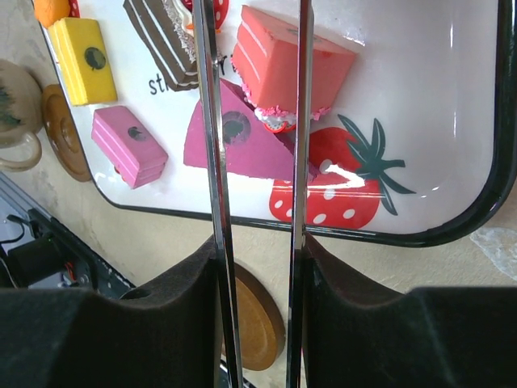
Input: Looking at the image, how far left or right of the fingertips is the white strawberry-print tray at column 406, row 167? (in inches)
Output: right: 2.8in
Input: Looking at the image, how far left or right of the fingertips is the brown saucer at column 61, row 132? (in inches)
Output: left: 9.2in
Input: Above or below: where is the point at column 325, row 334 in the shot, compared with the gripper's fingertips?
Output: below
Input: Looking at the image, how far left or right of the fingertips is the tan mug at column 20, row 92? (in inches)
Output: left: 10.5in
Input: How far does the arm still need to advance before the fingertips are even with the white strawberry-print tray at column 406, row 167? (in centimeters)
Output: 2.7cm
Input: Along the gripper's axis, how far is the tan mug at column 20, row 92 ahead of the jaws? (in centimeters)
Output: 22.5cm
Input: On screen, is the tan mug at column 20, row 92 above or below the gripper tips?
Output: above
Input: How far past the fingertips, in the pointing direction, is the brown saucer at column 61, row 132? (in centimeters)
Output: 20.8cm
